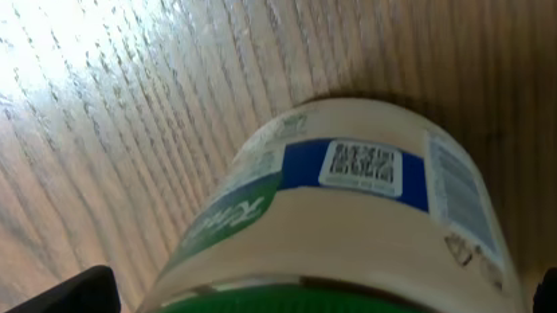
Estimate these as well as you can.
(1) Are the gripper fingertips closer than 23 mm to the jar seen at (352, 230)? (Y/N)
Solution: N
